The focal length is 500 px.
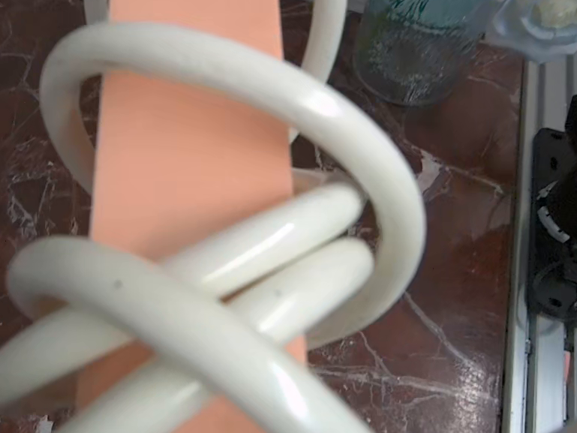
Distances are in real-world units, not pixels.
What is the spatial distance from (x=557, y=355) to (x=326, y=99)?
18.91 inches

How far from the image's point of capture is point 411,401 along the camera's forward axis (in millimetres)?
450

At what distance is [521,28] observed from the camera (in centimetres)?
32.5

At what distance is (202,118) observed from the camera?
7.8 cm

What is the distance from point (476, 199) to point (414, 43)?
0.16 metres

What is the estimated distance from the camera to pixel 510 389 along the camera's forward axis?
467 millimetres

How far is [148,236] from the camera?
0.07 meters

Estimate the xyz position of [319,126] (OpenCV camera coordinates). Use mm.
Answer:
(4, -12, 74)

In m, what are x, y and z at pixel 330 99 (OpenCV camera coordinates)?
(0.005, -0.016, 0.073)

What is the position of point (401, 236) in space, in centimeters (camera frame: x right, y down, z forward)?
(1.7, 0.3, 8.4)

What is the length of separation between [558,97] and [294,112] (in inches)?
25.20

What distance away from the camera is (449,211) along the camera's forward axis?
1.776 ft

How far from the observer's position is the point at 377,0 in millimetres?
558

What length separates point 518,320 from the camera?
0.49m

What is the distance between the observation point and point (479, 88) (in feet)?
2.05
